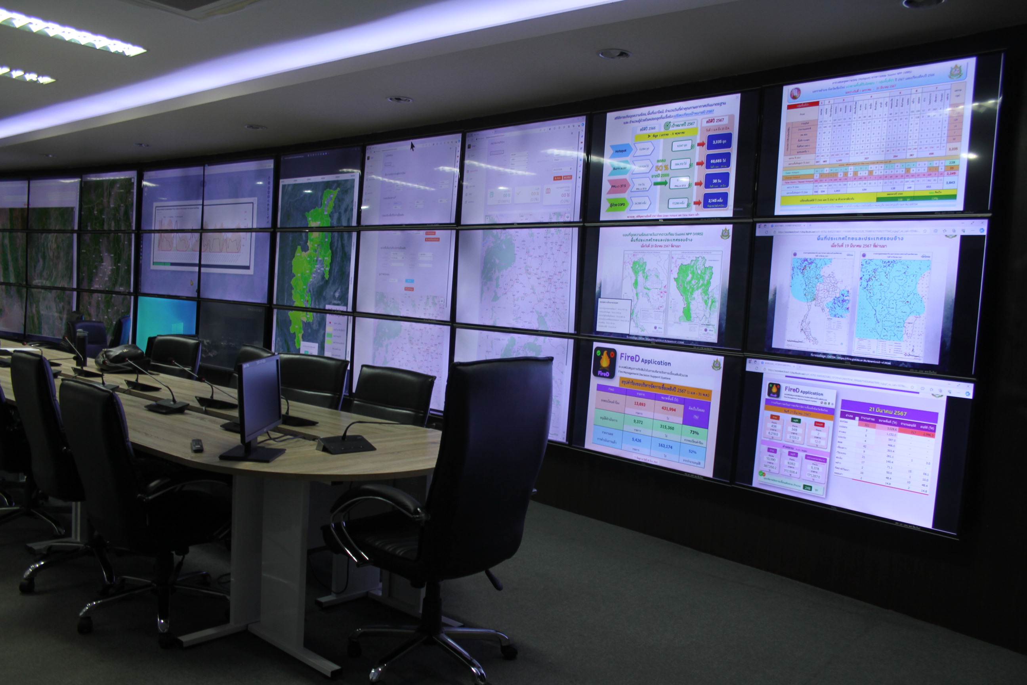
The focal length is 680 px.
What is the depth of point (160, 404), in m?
3.391
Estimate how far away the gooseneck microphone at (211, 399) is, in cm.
357.8
